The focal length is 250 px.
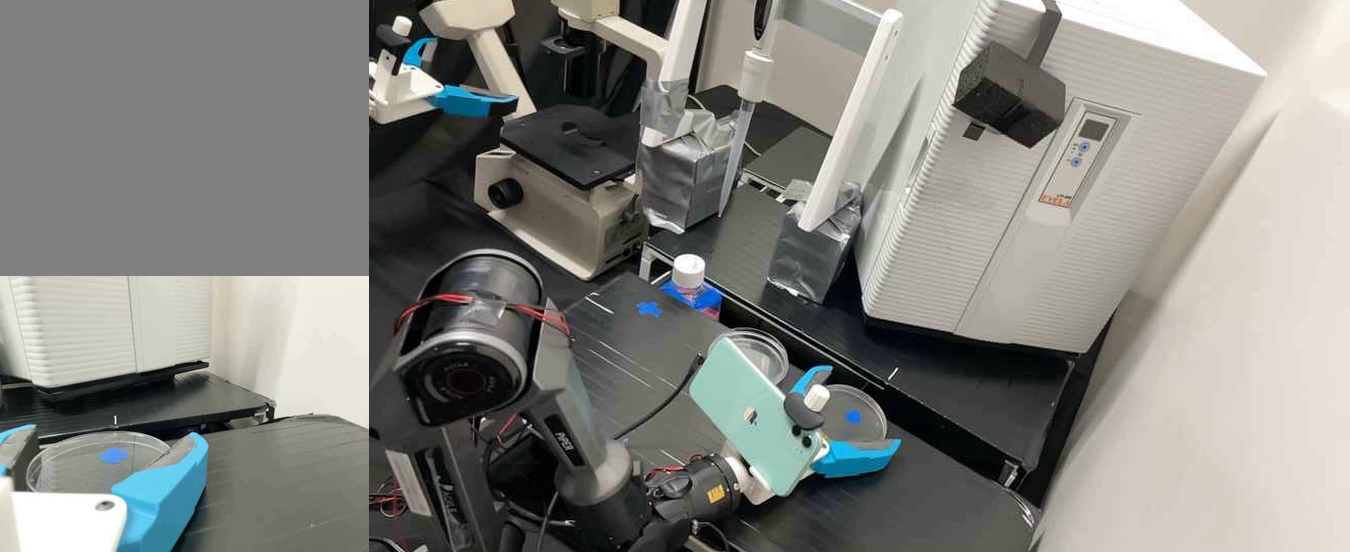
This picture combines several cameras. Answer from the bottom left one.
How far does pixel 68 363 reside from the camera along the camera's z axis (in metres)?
0.301

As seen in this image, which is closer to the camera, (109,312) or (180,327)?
(109,312)

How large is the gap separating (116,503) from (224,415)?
10.10 inches

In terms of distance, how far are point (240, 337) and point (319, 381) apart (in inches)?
7.69

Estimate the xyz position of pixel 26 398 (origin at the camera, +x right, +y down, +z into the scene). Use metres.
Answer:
(-0.249, -0.024, 0.394)

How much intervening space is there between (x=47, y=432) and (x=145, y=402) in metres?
0.128

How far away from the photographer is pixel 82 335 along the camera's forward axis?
30.6cm

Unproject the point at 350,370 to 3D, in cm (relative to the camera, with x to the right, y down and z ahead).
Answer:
(19.7, -5.3, 30.5)

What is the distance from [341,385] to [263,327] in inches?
6.58

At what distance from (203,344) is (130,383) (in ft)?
0.594

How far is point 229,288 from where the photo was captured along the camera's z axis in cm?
49.8

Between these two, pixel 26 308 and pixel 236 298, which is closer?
pixel 26 308

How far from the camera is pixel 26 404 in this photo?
365mm

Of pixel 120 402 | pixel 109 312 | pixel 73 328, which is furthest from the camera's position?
pixel 120 402

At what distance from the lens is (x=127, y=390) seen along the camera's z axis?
415 mm

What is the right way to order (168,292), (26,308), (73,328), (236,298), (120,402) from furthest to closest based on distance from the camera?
(236,298), (168,292), (120,402), (73,328), (26,308)

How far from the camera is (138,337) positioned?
1.197 feet

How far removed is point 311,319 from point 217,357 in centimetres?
25.7

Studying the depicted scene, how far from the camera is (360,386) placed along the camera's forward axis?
29.8cm

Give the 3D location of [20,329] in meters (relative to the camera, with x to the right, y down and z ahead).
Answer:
(-0.191, -0.097, 0.291)

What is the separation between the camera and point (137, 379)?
0.394m

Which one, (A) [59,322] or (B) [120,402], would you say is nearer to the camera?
(A) [59,322]

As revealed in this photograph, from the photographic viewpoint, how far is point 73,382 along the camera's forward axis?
12.25 inches
